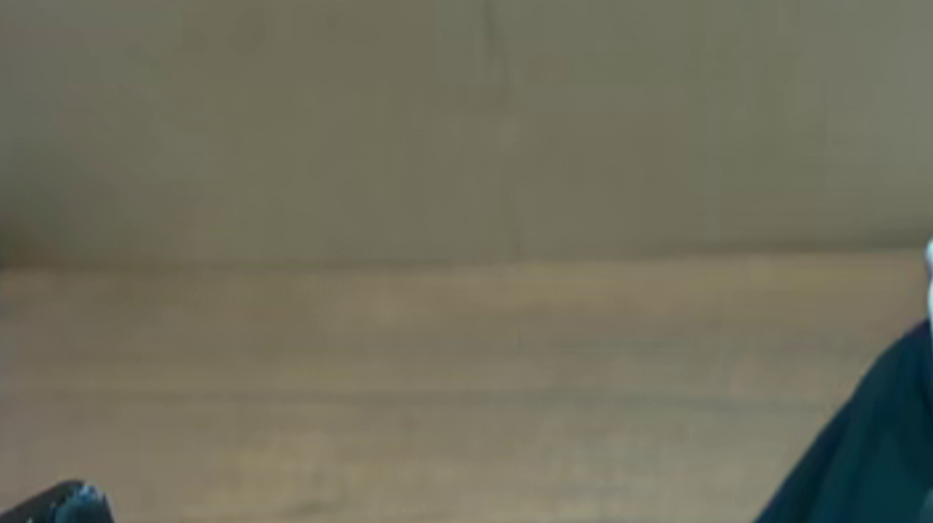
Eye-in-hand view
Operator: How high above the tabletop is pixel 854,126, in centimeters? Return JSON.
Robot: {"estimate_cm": 9.5}
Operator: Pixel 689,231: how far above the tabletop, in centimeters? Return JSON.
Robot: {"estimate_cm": 1.7}
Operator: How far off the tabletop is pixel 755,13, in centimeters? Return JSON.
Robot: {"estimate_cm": 17.8}
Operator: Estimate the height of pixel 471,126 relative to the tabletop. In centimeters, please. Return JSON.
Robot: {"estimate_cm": 11.2}
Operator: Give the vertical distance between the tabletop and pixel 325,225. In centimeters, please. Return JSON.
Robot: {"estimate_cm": 3.5}
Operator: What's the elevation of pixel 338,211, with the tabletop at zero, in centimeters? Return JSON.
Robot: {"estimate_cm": 4.7}
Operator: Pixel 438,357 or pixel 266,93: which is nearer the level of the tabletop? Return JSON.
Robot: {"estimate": "pixel 438,357"}
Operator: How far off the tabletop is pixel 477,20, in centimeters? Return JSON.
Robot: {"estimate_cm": 18.9}
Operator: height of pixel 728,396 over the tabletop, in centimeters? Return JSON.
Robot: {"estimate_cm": 0.0}
